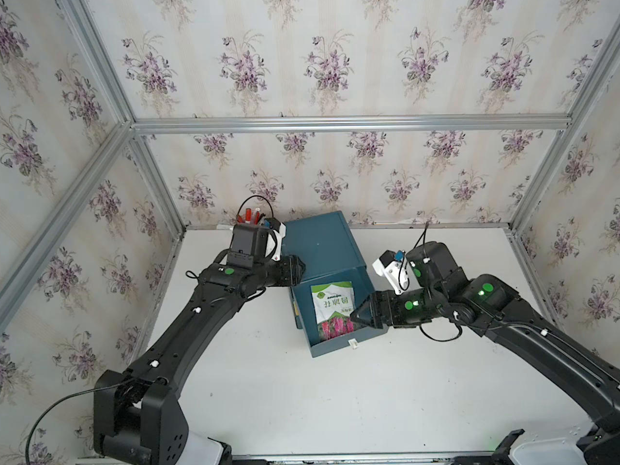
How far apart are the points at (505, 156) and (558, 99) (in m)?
0.191
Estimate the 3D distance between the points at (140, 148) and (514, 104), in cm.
103.7
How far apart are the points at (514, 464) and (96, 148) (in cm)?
111.3
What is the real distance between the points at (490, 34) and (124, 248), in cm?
106.2
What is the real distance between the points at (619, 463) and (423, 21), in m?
0.891
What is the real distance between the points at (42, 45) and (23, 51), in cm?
5.5
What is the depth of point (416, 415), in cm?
83.7
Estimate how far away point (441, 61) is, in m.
0.877
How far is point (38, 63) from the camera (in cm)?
68.0
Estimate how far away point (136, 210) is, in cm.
101.4
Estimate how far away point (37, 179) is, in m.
0.685
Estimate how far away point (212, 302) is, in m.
0.534
